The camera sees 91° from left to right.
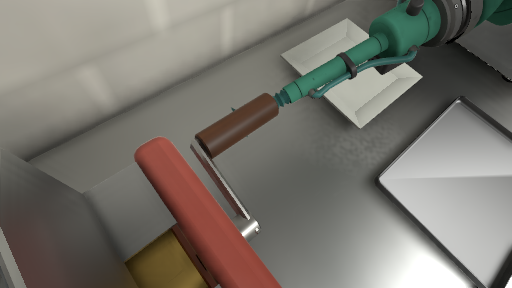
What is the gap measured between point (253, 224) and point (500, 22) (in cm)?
31.8

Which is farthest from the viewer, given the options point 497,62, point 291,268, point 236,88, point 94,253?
point 497,62

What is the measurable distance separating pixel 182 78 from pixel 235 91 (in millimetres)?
87

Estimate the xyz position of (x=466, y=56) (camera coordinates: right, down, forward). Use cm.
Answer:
(43.2, -17.9, 52.1)

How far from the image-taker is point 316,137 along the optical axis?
39.1 cm

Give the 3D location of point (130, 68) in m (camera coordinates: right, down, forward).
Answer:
(-0.162, -0.097, 0.327)

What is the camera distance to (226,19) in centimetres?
37.4

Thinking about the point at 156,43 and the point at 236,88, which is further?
the point at 236,88

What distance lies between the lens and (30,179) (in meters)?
0.087

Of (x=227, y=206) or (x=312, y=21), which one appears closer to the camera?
(x=227, y=206)

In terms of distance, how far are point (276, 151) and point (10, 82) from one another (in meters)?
0.305

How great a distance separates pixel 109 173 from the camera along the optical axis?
0.330 metres

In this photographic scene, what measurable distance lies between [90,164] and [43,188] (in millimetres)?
279

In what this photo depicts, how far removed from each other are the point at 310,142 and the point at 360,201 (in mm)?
108

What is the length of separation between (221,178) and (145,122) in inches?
9.08

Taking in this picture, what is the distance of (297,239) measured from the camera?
1.046 ft

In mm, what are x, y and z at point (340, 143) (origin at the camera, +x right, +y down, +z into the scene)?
(130, -1, 390)

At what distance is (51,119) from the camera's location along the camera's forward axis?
0.307 metres

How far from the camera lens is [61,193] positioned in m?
0.104

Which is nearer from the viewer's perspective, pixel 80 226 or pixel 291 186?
pixel 80 226

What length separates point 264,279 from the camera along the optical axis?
12.1 centimetres

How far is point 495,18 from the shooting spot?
10.10 inches

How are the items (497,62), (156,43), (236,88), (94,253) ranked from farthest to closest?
(497,62), (236,88), (156,43), (94,253)
